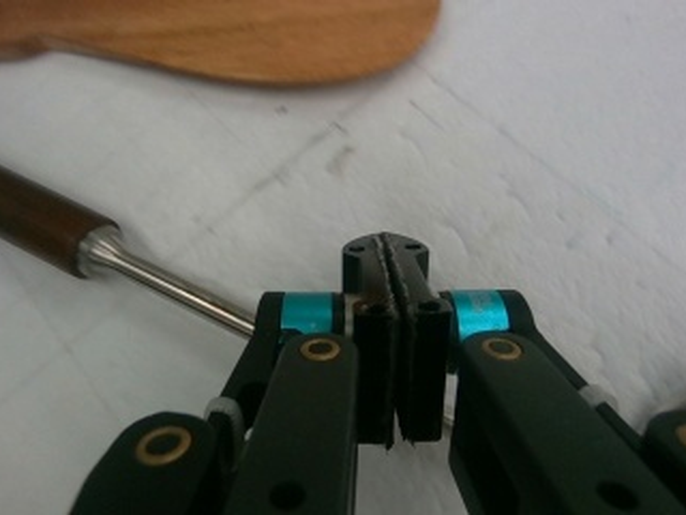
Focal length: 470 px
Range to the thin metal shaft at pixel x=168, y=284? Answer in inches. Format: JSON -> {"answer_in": 5}
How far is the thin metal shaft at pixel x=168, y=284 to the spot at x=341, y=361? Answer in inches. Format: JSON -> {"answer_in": 3}
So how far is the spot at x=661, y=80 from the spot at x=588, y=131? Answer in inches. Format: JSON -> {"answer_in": 1}
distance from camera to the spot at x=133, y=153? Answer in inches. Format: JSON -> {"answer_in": 5}
